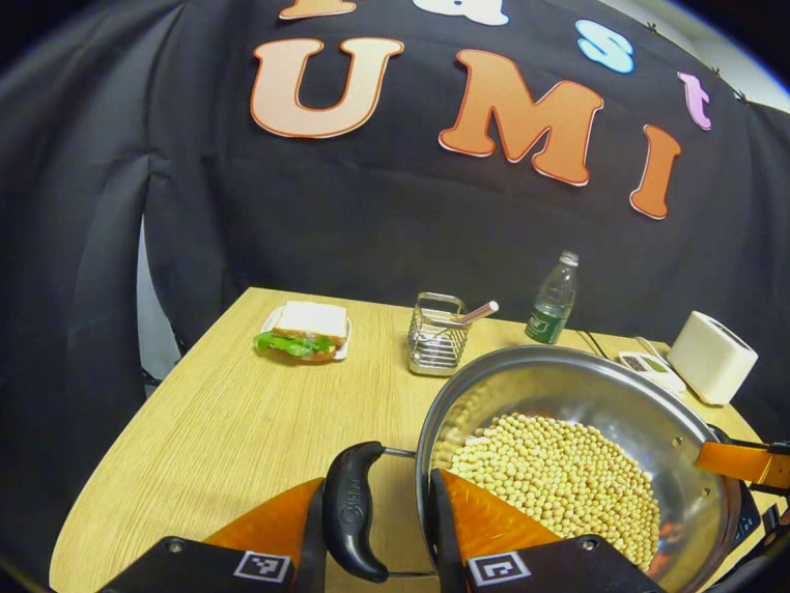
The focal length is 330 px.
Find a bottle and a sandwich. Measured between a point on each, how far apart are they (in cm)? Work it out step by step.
Bottle: pixel (552, 308), depth ~ 47.6 cm
Sandwich: pixel (308, 334), depth ~ 43.6 cm
Offset in the image plane ~ 37.3 cm
Depth offset = 47.6 - 43.6 = 4.0 cm
Straight-line distance = sqrt(offset in the image plane**2 + depth offset**2) = sqrt(37.3**2 + 4.0**2) = 37.5 cm
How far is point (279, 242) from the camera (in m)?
0.709
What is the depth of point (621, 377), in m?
0.241
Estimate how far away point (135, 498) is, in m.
0.194
